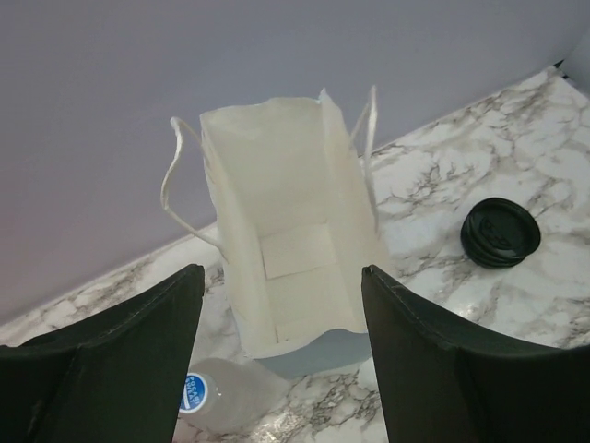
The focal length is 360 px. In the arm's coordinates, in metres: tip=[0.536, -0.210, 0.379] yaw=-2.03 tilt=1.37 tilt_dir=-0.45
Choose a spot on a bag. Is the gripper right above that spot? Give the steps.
Bag: at (293, 200)
Going straight down, the gripper lands at: (307, 365)
Offset right in the picture: about -0.015 m
Offset up in the picture: about 0.204 m
Picture right, in the arm's axes = (cos(yaw), sin(yaw)) = (cos(-2.03), sin(-2.03)) = (-0.443, -0.896)
Picture up, in the arm's axes = (-sin(yaw), cos(yaw)) = (0.896, -0.443)
Move = offset right * picture right + offset up * picture up = -0.015 * (-0.443, -0.896) + 0.204 * (0.896, -0.443) = (0.189, -0.077) m
Target = tip + move = (0.536, -0.210) + (0.189, -0.077) = (0.725, -0.287) m
Length of the move = sqrt(0.189^2 + (-0.077)^2) = 0.204 m
Lined up (within 0.02 m)? 0.204 >= 0.02, so no
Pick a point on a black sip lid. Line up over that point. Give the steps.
Black sip lid: at (501, 233)
Going straight down, the gripper lands at: (307, 365)
Offset right in the picture: about 0.265 m
Offset up in the picture: about 0.168 m
Picture right, in the arm's axes = (cos(yaw), sin(yaw)) = (cos(-2.03), sin(-2.03)) = (-0.443, -0.896)
Picture up, in the arm's axes = (-sin(yaw), cos(yaw)) = (0.896, -0.443)
Move = offset right * picture right + offset up * picture up = 0.265 * (-0.443, -0.896) + 0.168 * (0.896, -0.443) = (0.033, -0.312) m
Target = tip + move = (0.536, -0.210) + (0.033, -0.312) = (0.569, -0.522) m
Length of the move = sqrt(0.033^2 + (-0.312)^2) = 0.314 m
Lined up before the move (within 0.02 m)? 0.314 >= 0.02, so no
